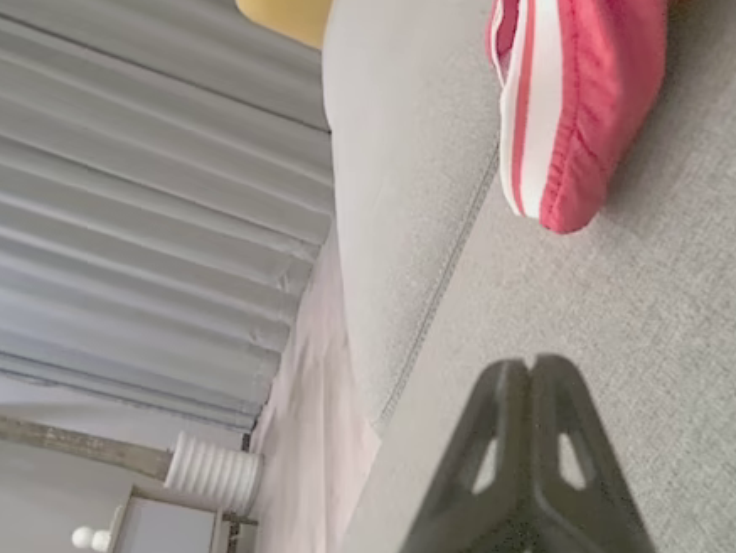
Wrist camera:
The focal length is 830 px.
depth at the spot at <142, 262> = 401 centimetres
Distance (the spot at <196, 58>, the spot at <578, 223>) = 364 centimetres
camera-to-spot at <138, 326> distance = 412 centimetres
